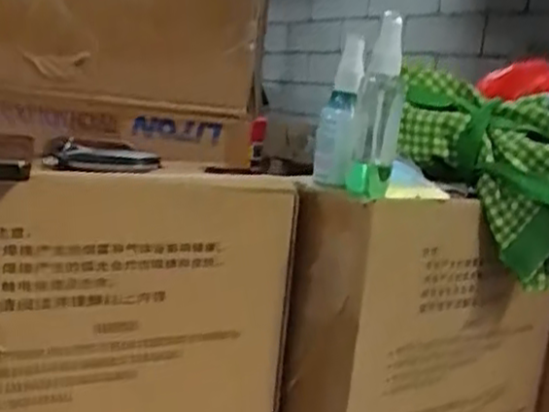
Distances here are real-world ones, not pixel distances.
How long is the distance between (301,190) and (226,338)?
0.13m

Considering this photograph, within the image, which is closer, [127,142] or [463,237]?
[463,237]

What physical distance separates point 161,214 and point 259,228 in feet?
0.27

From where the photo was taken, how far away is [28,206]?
482 millimetres

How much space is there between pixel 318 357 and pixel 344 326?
3.9cm

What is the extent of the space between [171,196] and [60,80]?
0.28m

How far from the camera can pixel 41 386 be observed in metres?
0.51

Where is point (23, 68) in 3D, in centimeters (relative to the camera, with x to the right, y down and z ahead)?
(-23.6, -13.0, 72.1)

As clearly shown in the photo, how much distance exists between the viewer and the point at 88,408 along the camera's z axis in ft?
1.74

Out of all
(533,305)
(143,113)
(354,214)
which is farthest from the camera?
(143,113)

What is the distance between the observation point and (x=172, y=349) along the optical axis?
0.56 meters

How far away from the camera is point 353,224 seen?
57.0 cm

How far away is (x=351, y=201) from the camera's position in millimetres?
569

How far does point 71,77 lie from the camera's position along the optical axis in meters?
0.74

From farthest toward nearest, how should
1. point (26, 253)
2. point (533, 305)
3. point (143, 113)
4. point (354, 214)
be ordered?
point (143, 113), point (533, 305), point (354, 214), point (26, 253)

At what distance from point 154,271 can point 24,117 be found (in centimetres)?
31.4

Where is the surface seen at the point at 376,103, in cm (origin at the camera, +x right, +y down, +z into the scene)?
(7.9, -7.9, 58.2)

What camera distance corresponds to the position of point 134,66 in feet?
2.46

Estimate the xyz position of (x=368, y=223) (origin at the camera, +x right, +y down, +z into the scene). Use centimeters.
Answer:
(7.0, 1.3, 55.7)

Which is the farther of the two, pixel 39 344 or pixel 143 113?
pixel 143 113

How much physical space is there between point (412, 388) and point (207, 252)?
21.0 centimetres

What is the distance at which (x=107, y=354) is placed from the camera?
0.53 metres
